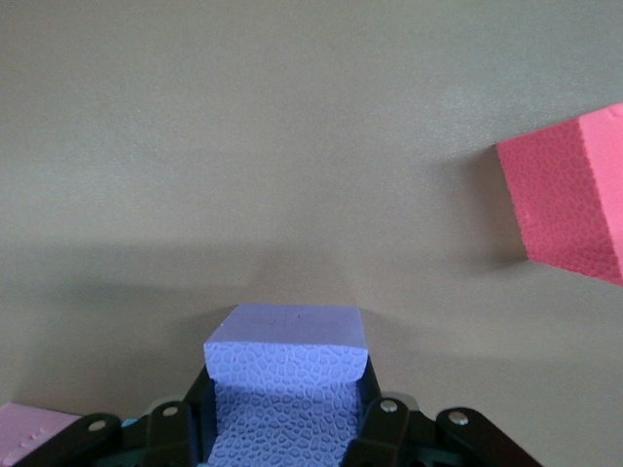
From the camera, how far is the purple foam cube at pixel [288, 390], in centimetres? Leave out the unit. 13.3
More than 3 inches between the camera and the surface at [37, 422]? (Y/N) Y
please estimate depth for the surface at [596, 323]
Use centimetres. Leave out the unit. 18.6
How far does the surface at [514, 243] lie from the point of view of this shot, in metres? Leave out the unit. 0.183
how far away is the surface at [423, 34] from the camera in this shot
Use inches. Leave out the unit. 7.0
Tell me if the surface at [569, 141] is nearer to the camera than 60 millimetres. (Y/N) N
